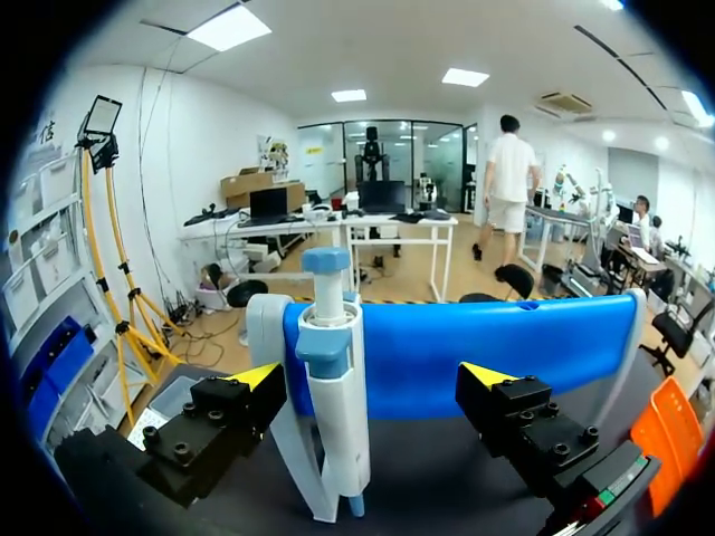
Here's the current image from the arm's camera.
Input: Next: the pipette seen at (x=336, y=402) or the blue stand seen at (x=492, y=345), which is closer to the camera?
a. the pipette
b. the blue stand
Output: a
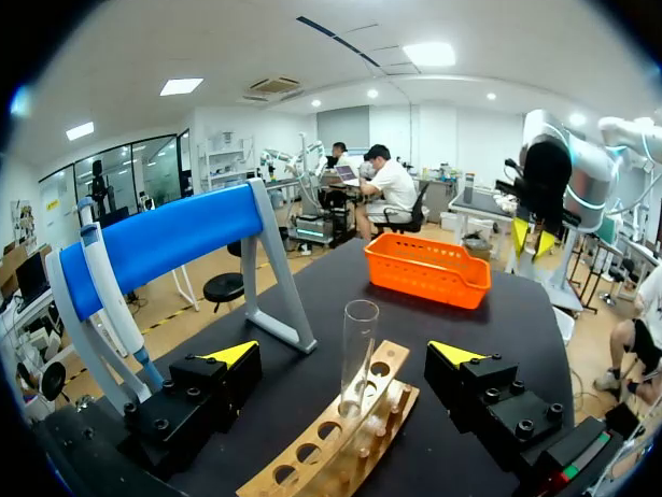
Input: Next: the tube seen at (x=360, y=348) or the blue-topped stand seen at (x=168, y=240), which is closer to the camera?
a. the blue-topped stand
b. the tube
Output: b
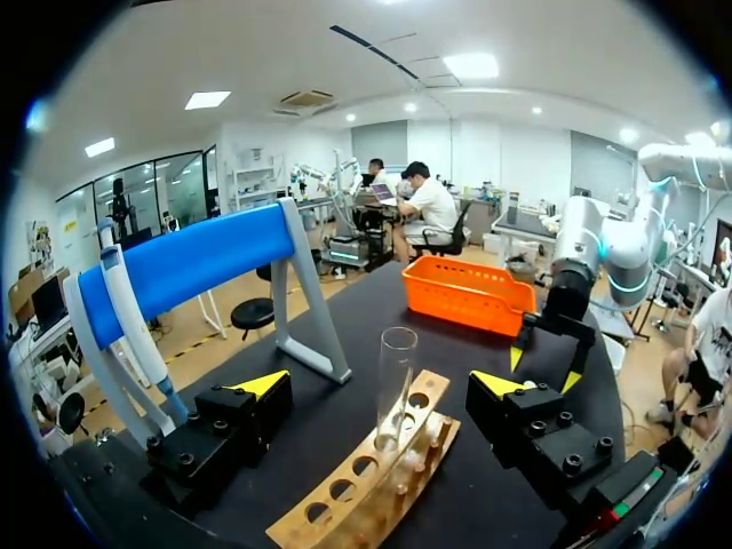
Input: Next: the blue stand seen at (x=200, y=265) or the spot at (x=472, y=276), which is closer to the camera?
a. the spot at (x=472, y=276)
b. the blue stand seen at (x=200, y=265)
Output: b
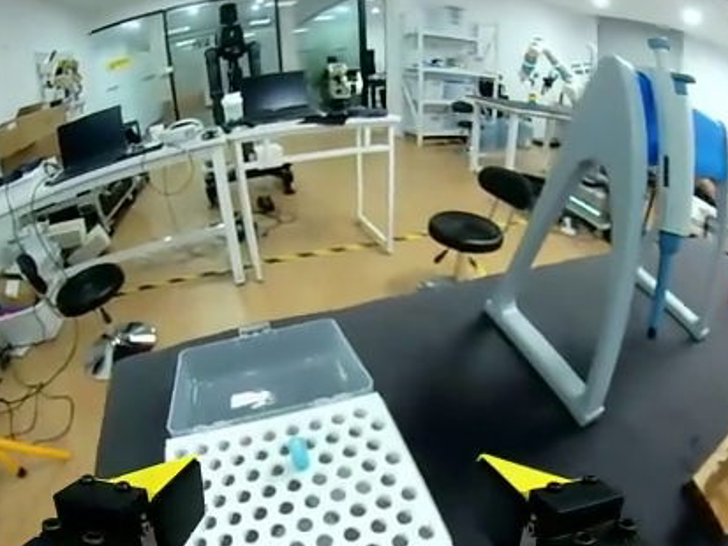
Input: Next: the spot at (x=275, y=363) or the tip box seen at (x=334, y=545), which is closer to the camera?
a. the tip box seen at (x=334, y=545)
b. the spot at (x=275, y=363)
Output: a
